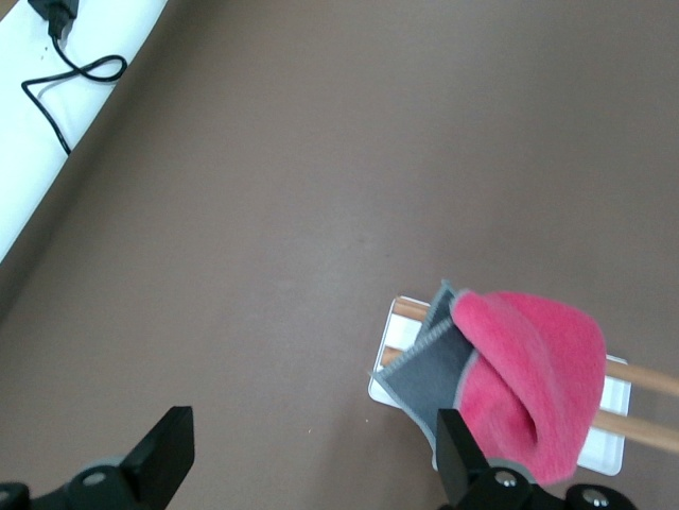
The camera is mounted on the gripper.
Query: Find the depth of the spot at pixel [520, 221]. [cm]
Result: Somewhere near 43.3 centimetres.
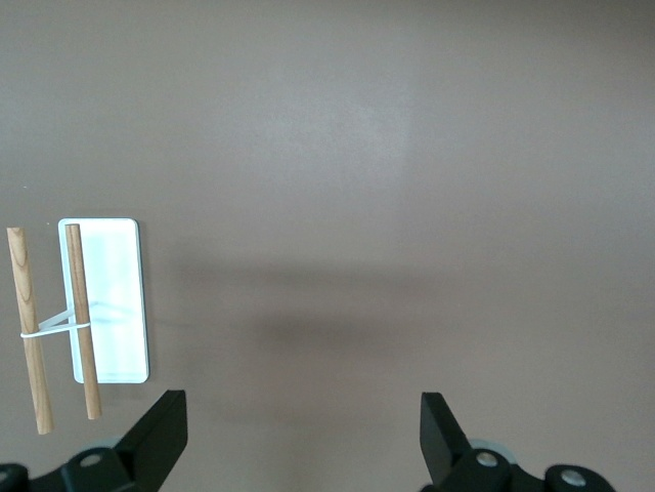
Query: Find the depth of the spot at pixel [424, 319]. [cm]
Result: Somewhere near 57.1 centimetres.
